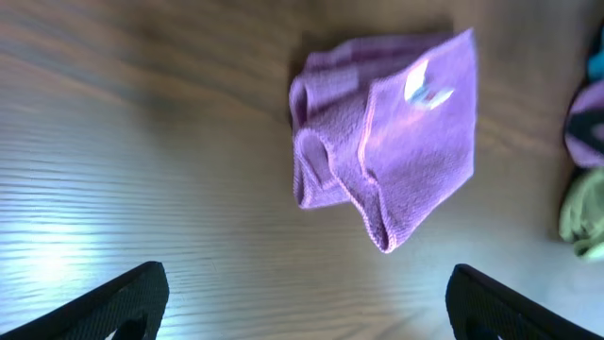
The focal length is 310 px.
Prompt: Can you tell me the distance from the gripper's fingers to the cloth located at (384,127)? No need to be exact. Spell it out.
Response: six inches

